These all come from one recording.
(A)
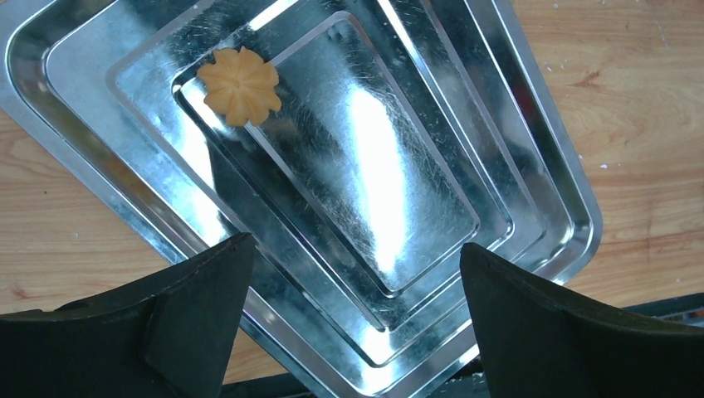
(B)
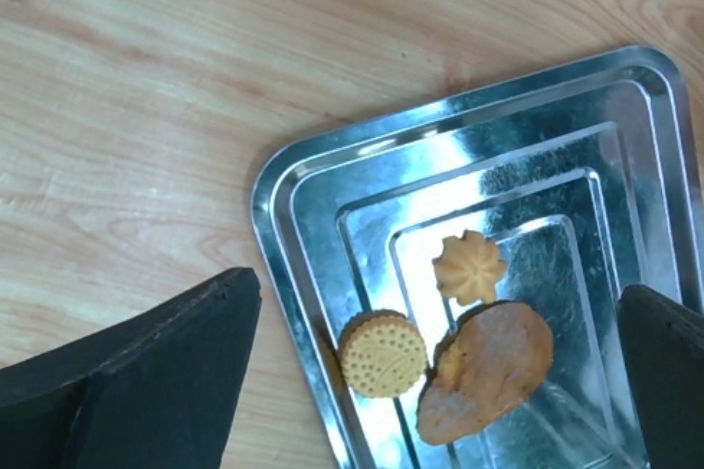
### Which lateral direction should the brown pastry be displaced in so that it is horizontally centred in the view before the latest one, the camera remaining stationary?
Right.

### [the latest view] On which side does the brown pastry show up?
Right.

